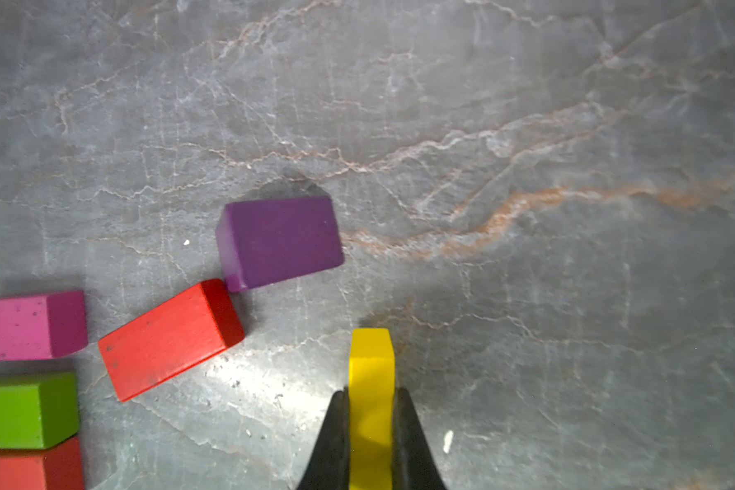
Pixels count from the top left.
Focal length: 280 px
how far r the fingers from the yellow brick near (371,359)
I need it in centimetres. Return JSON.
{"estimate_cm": 1.8}
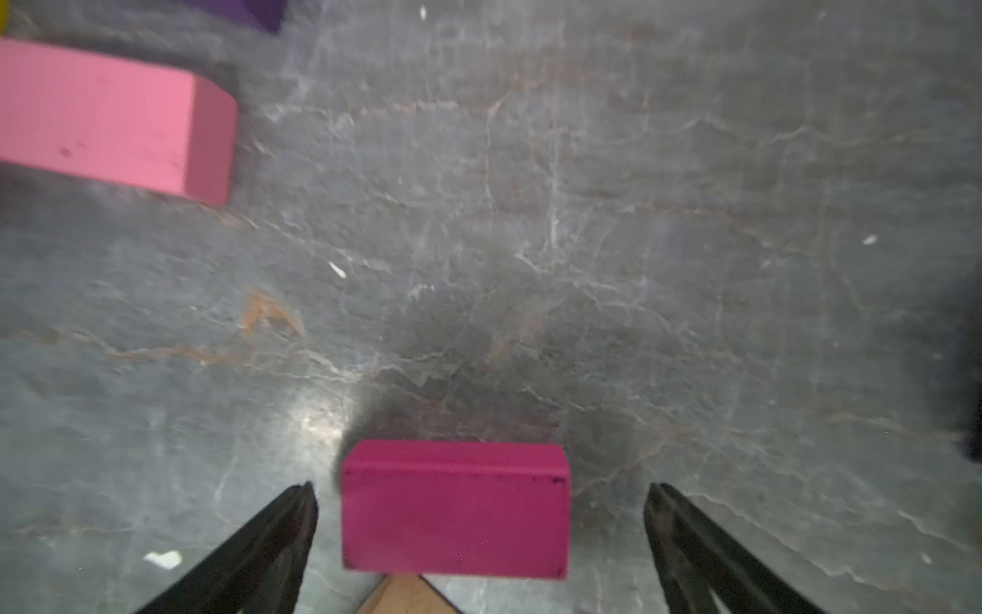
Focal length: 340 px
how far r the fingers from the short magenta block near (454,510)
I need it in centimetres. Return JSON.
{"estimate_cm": 0.9}
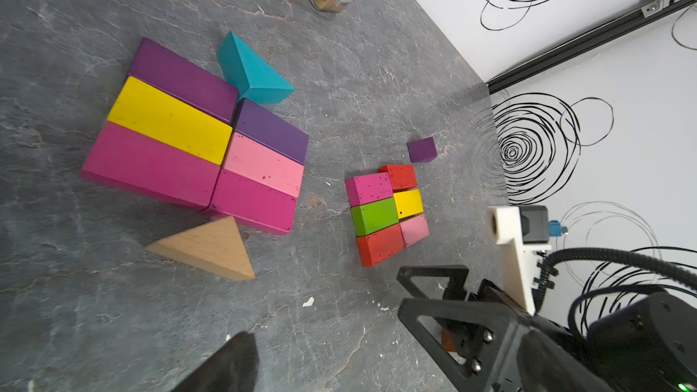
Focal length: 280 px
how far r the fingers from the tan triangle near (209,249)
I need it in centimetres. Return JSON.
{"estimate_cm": 12.4}
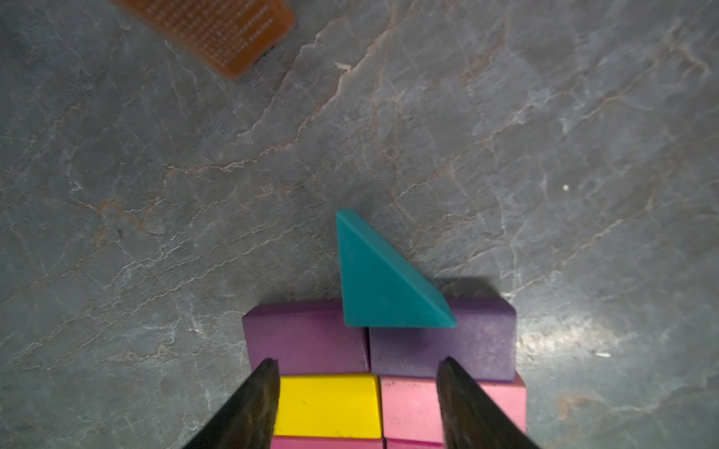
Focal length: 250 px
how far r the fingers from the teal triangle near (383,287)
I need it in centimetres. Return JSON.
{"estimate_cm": 3.1}
